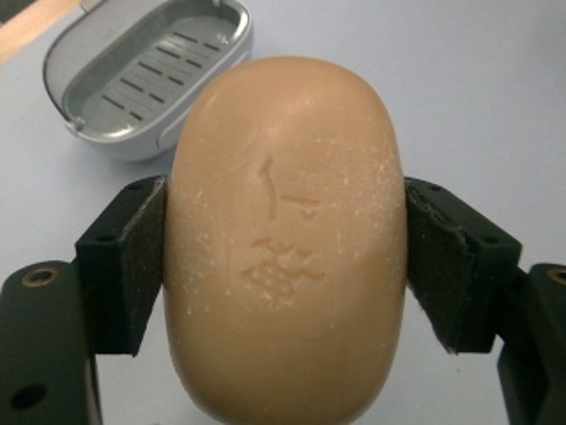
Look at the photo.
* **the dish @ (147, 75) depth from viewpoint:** 24 cm
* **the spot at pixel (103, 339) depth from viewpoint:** 7 cm
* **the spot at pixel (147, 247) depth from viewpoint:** 8 cm
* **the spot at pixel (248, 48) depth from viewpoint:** 25 cm
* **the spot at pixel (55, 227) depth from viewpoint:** 23 cm
